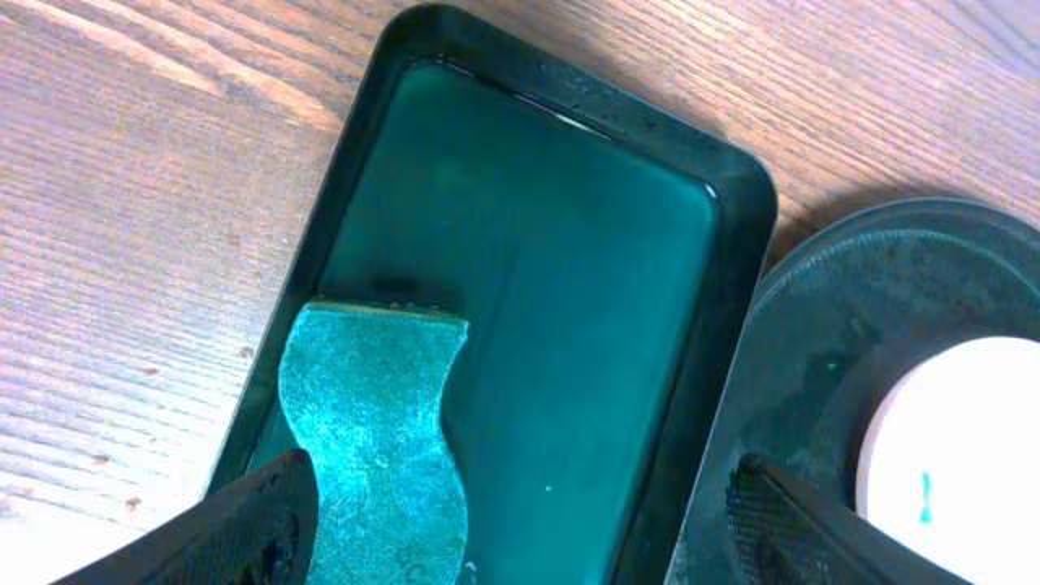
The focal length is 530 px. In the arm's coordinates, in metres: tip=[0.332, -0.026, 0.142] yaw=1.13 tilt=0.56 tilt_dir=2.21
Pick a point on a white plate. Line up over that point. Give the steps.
White plate: at (959, 439)
Going straight down, the gripper lands at: (435, 387)
Error right in the picture ≈ 0.309 m
Error up in the picture ≈ -0.042 m
Picture right, in the arm's axes = (cos(yaw), sin(yaw)) = (cos(1.13), sin(1.13)) = (0.427, 0.904)
Picture up, in the arm's axes = (-sin(yaw), cos(yaw)) = (-0.904, 0.427)
Move = error right × picture right + error up × picture up = 0.309 × (0.427, 0.904) + (-0.042) × (-0.904, 0.427) = (0.170, 0.261) m
New position = tip + move = (0.332, -0.026) + (0.170, 0.261) = (0.502, 0.235) m
Length of the move = √(0.170² + 0.261²) = 0.311 m
Lined up already (within 0.02 m)? 0.311 ≥ 0.02, so no
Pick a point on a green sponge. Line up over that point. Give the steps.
Green sponge: at (374, 439)
Going straight down, the gripper lands at: (435, 387)
Error right in the picture ≈ -0.023 m
Error up in the picture ≈ -0.020 m
Picture right, in the arm's axes = (cos(yaw), sin(yaw)) = (cos(1.13), sin(1.13)) = (0.427, 0.904)
Picture up, in the arm's axes = (-sin(yaw), cos(yaw)) = (-0.904, 0.427)
Move = error right × picture right + error up × picture up = -0.023 × (0.427, 0.904) + (-0.020) × (-0.904, 0.427) = (0.008, -0.029) m
New position = tip + move = (0.332, -0.026) + (0.008, -0.029) = (0.340, -0.055) m
Length of the move = √(0.008² + (-0.029)²) = 0.030 m
Lined up already (within 0.02 m)? 0.030 ≥ 0.02, so no
